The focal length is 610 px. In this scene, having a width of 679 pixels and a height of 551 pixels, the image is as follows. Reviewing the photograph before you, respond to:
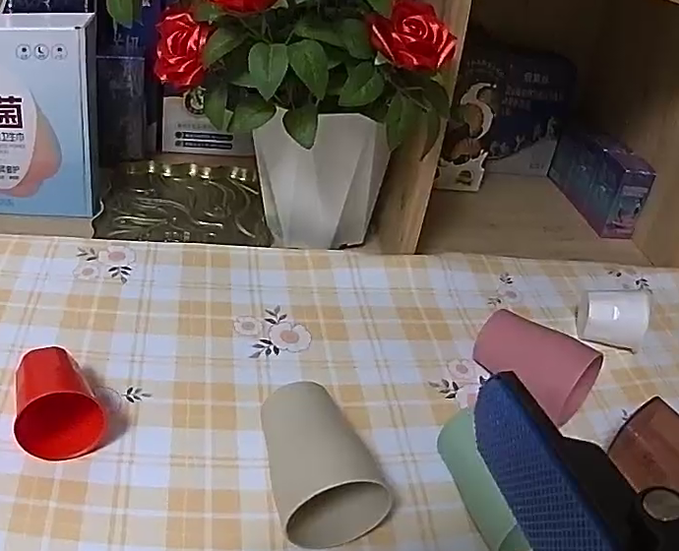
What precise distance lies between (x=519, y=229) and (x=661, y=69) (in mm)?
329

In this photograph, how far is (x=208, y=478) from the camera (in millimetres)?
408

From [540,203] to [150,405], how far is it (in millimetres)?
688

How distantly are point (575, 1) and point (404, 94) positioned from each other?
0.56 m

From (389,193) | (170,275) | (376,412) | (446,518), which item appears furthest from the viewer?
(389,193)

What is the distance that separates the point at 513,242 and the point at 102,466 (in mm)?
598

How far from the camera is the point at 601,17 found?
0.90 meters

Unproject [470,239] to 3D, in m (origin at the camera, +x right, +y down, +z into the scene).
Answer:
(0.174, -0.044, 0.789)

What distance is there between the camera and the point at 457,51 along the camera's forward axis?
54.0 cm

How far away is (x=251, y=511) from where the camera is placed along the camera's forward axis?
1.294ft

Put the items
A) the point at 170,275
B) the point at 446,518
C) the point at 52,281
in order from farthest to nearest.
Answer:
the point at 170,275
the point at 52,281
the point at 446,518

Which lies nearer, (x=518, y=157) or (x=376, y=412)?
(x=376, y=412)

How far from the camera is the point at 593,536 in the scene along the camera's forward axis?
0.08 m

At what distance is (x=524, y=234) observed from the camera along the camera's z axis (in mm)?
823

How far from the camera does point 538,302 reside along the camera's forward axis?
25.83 inches

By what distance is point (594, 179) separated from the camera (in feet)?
2.83

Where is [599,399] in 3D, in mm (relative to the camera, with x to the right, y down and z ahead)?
(254, 123, 542)

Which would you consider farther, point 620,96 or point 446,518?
point 620,96

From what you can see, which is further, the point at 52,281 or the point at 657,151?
the point at 657,151

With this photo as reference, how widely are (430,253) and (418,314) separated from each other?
15.4 cm

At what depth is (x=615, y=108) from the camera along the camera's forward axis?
2.932 ft

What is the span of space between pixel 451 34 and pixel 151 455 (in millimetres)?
418

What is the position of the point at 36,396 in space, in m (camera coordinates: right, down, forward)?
(-0.194, 0.084, 0.358)
